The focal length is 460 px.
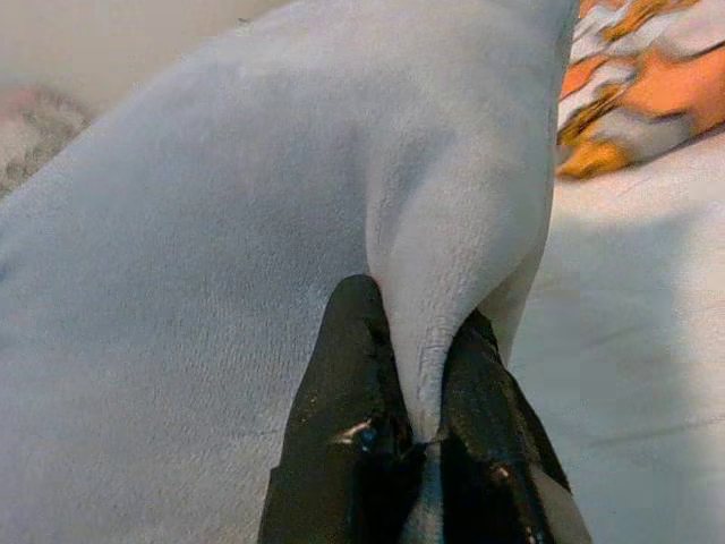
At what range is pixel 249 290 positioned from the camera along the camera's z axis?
104 millimetres

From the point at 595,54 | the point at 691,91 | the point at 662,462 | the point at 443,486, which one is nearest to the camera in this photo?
the point at 443,486

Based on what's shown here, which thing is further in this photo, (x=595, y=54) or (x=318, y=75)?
(x=595, y=54)

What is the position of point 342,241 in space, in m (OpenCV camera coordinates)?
(-0.004, -0.006, 0.104)

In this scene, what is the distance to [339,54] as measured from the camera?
12.6 centimetres

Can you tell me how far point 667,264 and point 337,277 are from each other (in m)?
0.305

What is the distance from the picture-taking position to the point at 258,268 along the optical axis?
10.6 centimetres

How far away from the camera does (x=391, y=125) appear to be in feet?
0.339

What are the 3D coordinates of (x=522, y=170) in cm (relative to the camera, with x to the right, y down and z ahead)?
(3.3, -2.0, 9.3)

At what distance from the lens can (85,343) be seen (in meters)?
0.106

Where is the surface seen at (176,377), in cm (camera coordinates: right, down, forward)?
(-4.0, 2.3, 9.8)

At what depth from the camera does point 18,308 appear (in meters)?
0.114

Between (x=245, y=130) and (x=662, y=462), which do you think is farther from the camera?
(x=662, y=462)

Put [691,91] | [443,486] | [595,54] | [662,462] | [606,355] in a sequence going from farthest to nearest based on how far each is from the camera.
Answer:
[595,54]
[691,91]
[606,355]
[662,462]
[443,486]

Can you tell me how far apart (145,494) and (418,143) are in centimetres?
8.8

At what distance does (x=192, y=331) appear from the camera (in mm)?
102

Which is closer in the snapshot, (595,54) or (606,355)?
(606,355)

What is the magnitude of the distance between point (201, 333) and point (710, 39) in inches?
18.03

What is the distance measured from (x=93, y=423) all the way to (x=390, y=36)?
0.122 m

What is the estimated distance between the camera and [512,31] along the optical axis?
14.4cm

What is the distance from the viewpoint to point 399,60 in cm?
11.8

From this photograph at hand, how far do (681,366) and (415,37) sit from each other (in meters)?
0.246

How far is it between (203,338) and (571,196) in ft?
1.323
